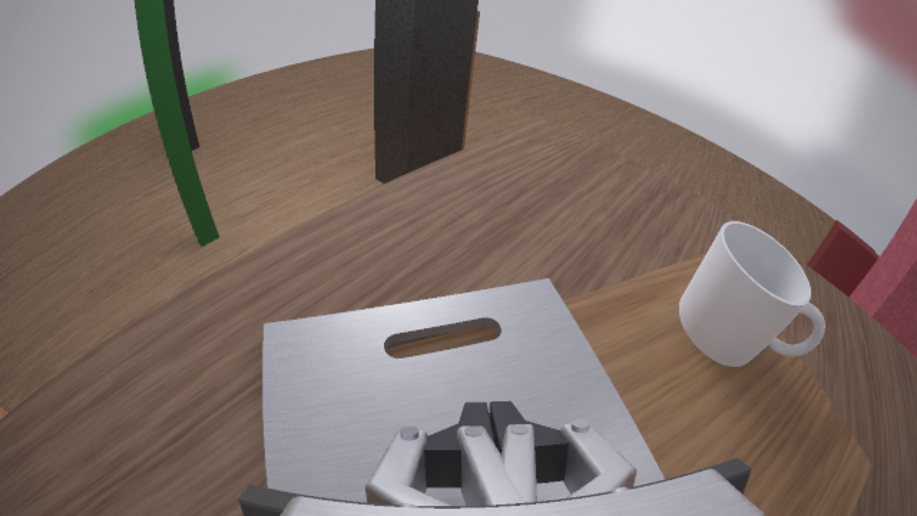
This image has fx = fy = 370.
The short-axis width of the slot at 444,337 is 1.8 cm.
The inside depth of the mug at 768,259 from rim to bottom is 6.9 cm.
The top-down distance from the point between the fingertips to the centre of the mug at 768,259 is 24.2 cm.
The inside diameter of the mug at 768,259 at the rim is 8.4 cm.
